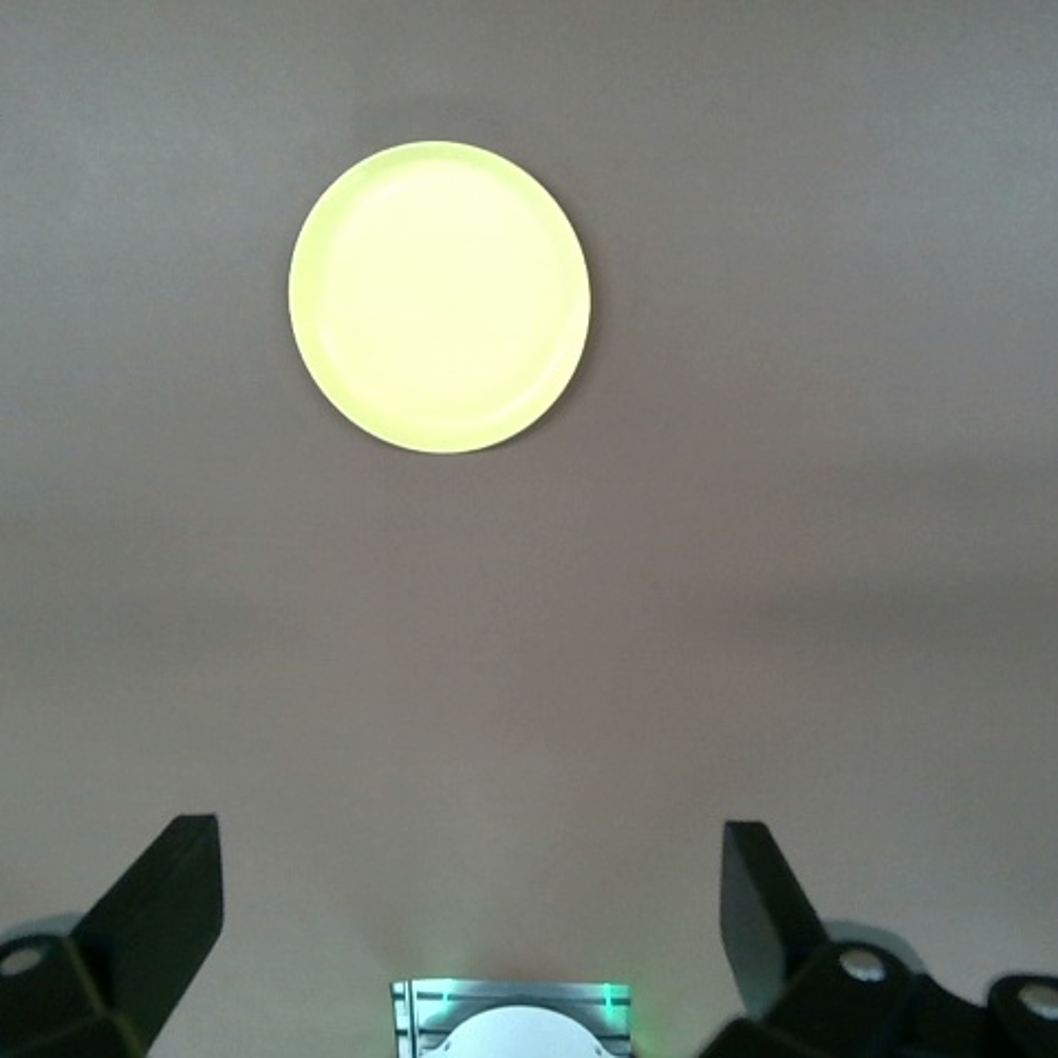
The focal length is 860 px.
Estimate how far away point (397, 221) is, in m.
0.523
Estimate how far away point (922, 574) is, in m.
0.579
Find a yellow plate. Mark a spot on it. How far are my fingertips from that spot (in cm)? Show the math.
Where the fingertips would meet: at (480, 843), depth: about 16.4 cm
Yellow plate: at (439, 276), depth: about 53.2 cm
Forward = object depth - fingertip depth = 53.2 - 16.4 = 36.8 cm
Right of the fingertips: about -5.0 cm
Down from the fingertips: about -21.9 cm
Total distance = sqrt(forward^2 + right^2 + down^2) = sqrt(36.8^2 + (-5.0)^2 + (-21.9)^2) = 43.1 cm
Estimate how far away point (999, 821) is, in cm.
63.2
